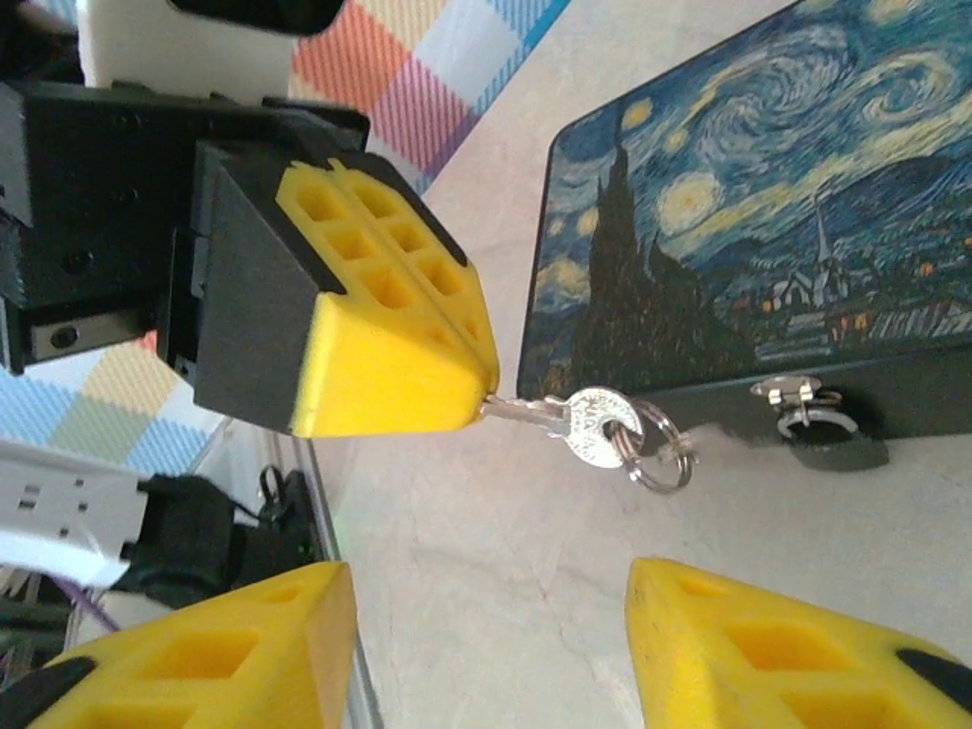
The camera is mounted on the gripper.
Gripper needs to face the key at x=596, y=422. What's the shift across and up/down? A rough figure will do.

right: 22 mm / up: 9 mm

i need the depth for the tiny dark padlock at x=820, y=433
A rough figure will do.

approx. 228 mm

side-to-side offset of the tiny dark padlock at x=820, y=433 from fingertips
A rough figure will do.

right: 129 mm

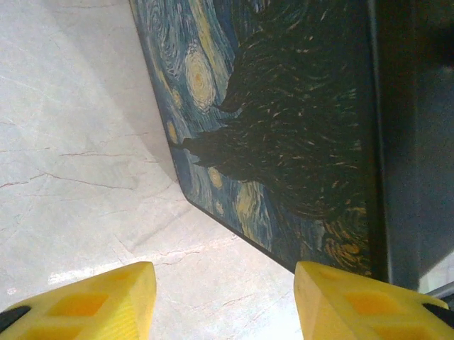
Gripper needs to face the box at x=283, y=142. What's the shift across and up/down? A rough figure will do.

right: 20 mm / up: 39 mm

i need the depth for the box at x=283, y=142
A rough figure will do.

approx. 96 mm

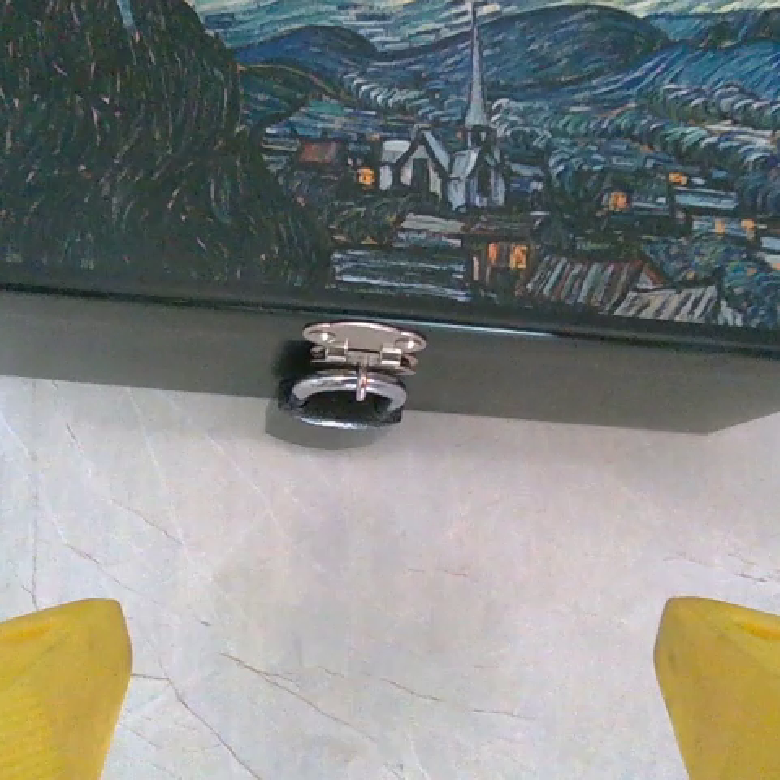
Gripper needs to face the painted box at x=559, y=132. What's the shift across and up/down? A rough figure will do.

right: 34 mm / up: 63 mm

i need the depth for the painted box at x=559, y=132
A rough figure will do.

approx. 126 mm

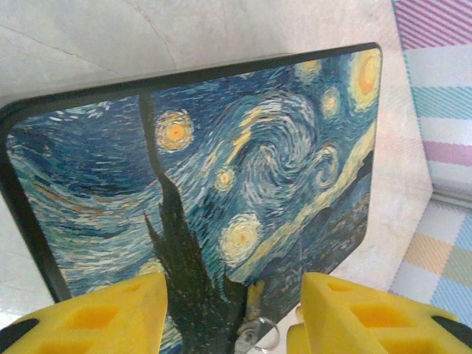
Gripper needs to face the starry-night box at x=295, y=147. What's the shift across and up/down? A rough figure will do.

right: 38 mm / up: 12 mm

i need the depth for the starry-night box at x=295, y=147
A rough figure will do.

approx. 175 mm

